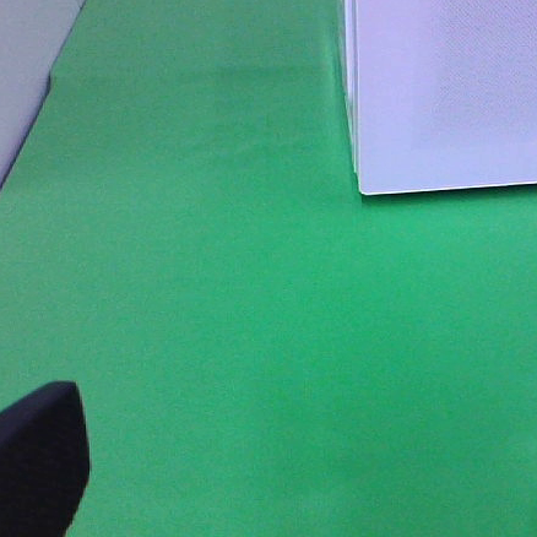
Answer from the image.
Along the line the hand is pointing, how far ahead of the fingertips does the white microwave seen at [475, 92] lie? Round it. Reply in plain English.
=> Still 15 in.
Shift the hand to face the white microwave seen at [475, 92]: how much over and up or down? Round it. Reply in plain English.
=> 5 in to the right and 1 in up should do it.
